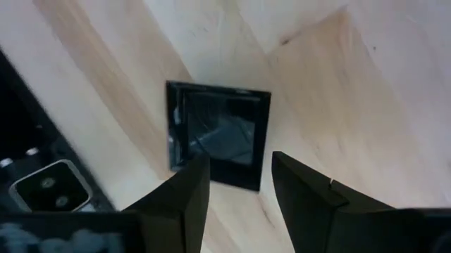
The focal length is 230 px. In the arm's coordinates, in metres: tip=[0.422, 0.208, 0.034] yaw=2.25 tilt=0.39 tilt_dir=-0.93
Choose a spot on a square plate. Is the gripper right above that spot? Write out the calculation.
Square plate: at (219, 135)
Where the gripper would land: (263, 138)
Error right in the image ≈ -0.028 m
Error up in the image ≈ -0.002 m
Image right, in the arm's axes = (cos(yaw), sin(yaw)) = (cos(2.25), sin(2.25)) = (-0.628, 0.778)
Image up, in the arm's axes = (-sin(yaw), cos(yaw)) = (-0.778, -0.628)
Move = error right × image right + error up × image up = -0.028 × (-0.628, 0.778) + (-0.002) × (-0.778, -0.628) = (0.019, -0.021) m
Goal = tip + move = (0.422, 0.208) + (0.019, -0.021) = (0.441, 0.187) m
Length of the move = √(0.019² + (-0.021)²) = 0.028 m
Lined up (within 0.02 m)? 0.028 ≥ 0.02, so no
